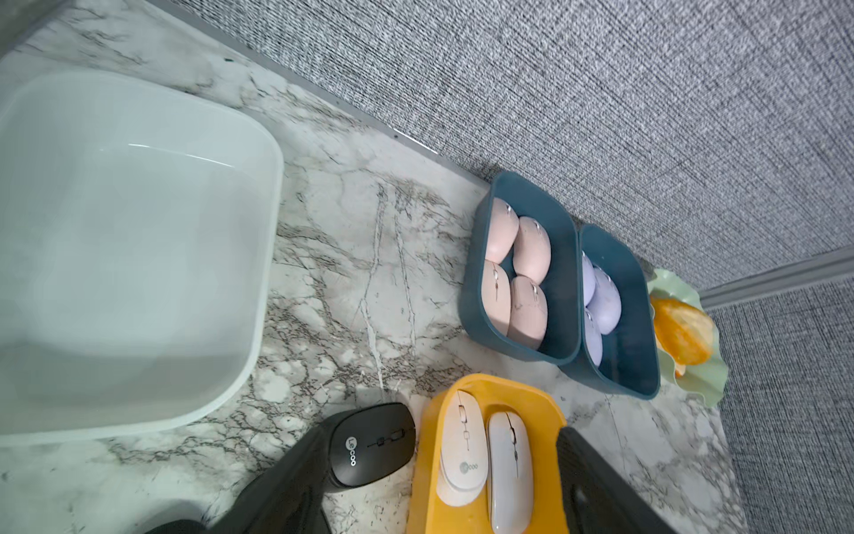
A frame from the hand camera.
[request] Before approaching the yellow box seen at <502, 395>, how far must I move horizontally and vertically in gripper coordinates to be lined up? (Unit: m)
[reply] 0.075 m right, 0.180 m down.
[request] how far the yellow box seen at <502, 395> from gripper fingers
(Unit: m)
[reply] Approximately 0.265 m.
